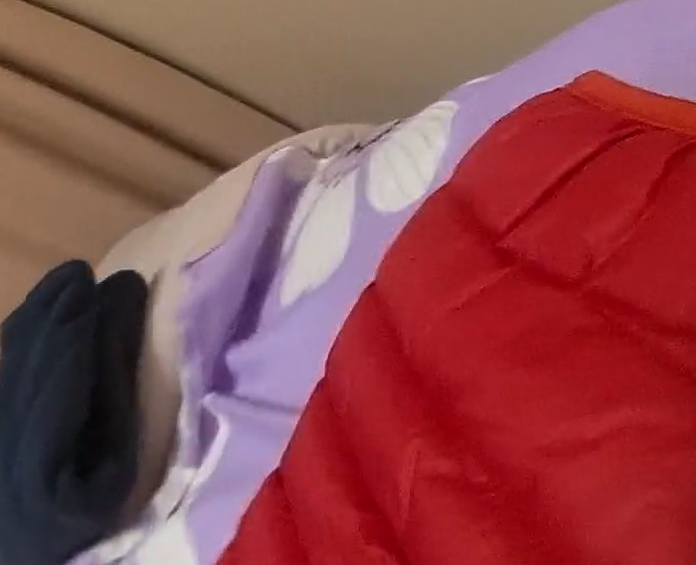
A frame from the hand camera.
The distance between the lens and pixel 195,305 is 12.7 inches.
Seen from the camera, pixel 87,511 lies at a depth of 12.4 inches.
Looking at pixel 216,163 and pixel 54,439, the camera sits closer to pixel 54,439.
